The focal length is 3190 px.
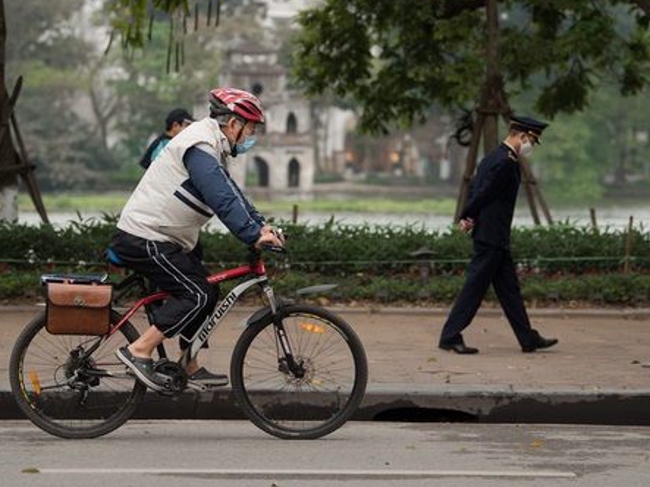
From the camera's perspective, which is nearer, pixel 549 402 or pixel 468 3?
pixel 549 402

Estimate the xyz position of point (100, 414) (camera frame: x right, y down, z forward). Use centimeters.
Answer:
(-119, 90, 1686)

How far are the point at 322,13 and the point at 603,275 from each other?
17.1 metres

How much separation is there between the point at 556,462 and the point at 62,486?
283 centimetres

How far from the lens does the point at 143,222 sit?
16564 millimetres

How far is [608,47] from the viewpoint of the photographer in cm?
4750

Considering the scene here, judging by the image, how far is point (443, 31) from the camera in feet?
147

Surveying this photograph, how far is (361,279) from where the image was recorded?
1240 inches

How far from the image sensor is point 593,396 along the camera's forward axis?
18.9 meters

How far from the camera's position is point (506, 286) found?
2390cm

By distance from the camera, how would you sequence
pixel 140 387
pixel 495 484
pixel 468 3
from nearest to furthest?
pixel 495 484, pixel 140 387, pixel 468 3

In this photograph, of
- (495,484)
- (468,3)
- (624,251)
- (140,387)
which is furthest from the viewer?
(468,3)

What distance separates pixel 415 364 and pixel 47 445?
5986 mm

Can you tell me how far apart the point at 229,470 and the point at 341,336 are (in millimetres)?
1811

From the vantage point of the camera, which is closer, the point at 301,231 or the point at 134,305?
the point at 134,305

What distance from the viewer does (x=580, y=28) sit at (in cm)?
4355

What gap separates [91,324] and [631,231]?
17958 mm

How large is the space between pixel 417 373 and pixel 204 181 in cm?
500

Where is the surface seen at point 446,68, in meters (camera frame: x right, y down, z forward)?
(1.80, -2.59, 47.04)

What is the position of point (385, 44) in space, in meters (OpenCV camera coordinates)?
(0.93, -3.07, 49.19)

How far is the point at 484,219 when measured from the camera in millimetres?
23712

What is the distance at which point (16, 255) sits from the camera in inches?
1288

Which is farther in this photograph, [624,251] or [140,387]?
[624,251]
